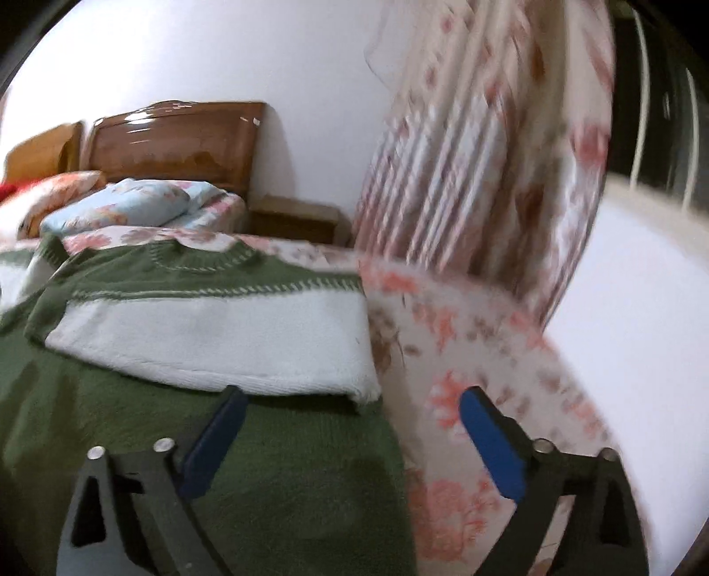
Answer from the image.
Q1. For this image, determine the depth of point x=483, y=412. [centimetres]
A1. I'd estimate 9.0 cm.

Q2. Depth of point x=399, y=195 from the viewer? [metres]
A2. About 0.859 m from the camera.

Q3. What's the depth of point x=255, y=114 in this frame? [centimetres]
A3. Roughly 121.7 cm from the viewpoint.

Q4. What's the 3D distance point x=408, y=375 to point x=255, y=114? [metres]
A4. That's roughly 1.664 m.

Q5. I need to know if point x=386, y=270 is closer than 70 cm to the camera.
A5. Yep.

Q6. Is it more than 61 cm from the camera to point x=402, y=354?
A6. Nope.

